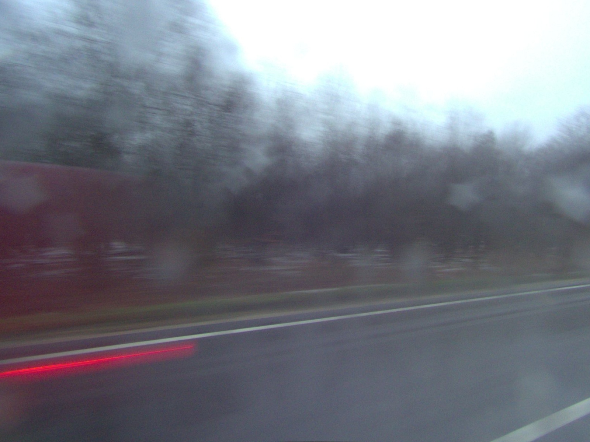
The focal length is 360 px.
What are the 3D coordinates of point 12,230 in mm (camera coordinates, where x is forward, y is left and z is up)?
(1801, 1327, -43)

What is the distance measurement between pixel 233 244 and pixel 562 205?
1382 inches

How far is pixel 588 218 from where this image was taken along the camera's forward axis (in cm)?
2510

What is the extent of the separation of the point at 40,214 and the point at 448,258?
76.8 feet

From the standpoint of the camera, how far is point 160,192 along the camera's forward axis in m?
2.20

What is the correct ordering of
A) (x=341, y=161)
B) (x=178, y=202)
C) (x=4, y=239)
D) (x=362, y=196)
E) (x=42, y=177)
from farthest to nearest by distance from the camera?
(x=362, y=196) → (x=341, y=161) → (x=178, y=202) → (x=42, y=177) → (x=4, y=239)

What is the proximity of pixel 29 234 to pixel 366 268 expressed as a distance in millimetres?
13155

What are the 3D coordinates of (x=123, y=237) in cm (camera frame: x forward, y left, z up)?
(202, 92, -9)

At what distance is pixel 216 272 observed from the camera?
2.22 metres

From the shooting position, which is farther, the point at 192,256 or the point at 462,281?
the point at 462,281

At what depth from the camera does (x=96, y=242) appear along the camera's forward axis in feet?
6.41

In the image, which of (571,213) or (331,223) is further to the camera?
(571,213)

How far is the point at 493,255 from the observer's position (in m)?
18.2

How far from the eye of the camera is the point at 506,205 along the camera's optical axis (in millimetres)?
19175

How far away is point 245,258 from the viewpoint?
229 cm

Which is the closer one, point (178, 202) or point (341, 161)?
point (178, 202)

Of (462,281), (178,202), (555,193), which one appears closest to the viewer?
(178,202)

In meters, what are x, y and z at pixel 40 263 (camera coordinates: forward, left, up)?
(1.82, 1.21, -0.20)

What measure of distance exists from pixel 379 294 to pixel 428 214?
15.6 meters

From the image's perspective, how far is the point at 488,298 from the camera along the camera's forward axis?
24.3 feet

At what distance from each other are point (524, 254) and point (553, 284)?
1796 cm

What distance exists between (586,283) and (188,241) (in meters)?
11.2

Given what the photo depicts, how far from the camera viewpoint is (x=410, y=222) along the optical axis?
22987 mm
